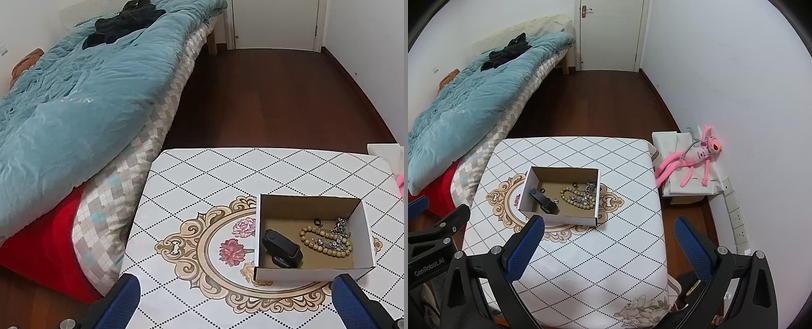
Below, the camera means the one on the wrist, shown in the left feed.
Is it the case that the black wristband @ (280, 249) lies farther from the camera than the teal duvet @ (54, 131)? No.
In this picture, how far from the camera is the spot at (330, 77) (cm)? It's roughly 162.9cm from the lens.
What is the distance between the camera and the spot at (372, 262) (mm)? Estimated at 244mm.
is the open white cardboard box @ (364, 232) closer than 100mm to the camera No.
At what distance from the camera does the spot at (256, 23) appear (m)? I'd estimate 1.902m.
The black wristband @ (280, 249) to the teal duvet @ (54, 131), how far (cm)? 49.3cm or so.
